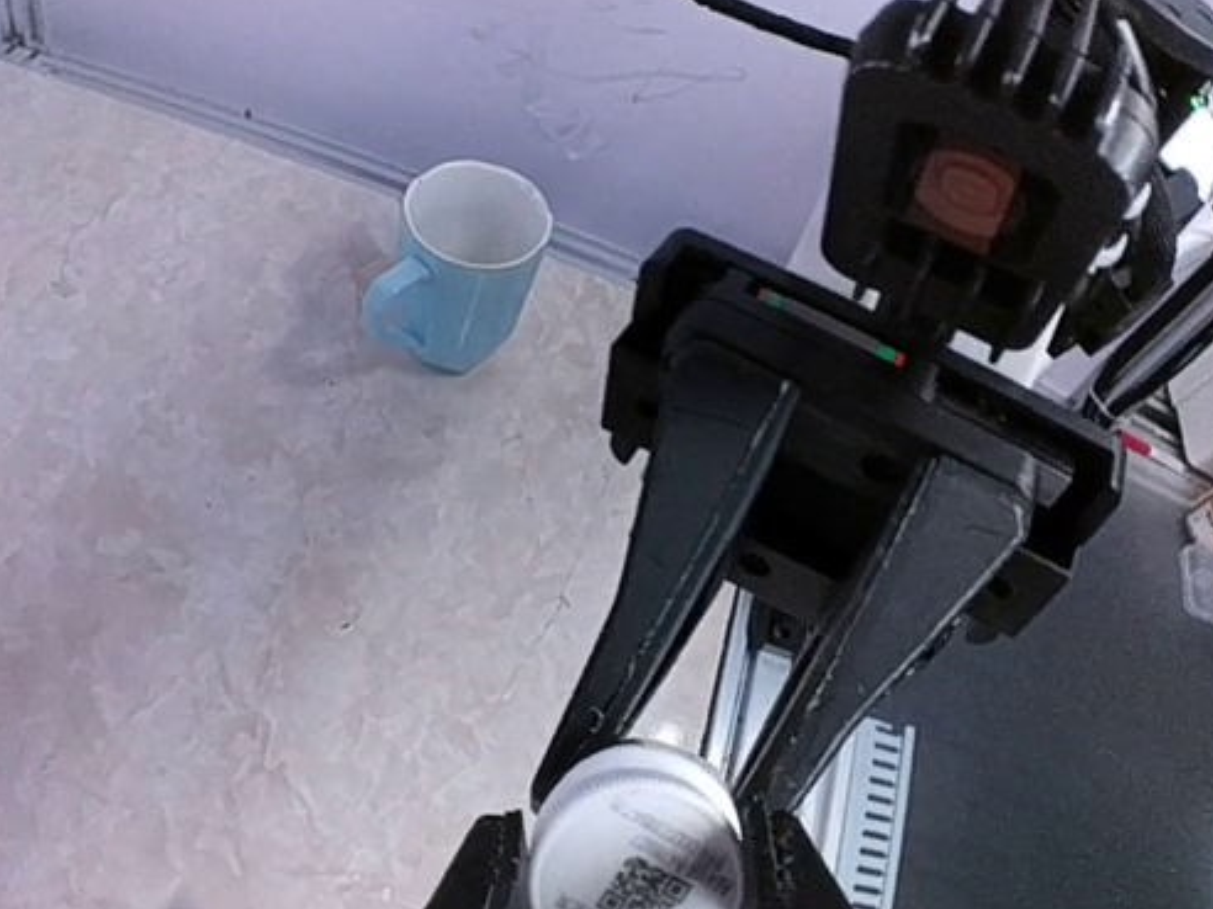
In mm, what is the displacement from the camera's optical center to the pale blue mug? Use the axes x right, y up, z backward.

-94, 62, -464

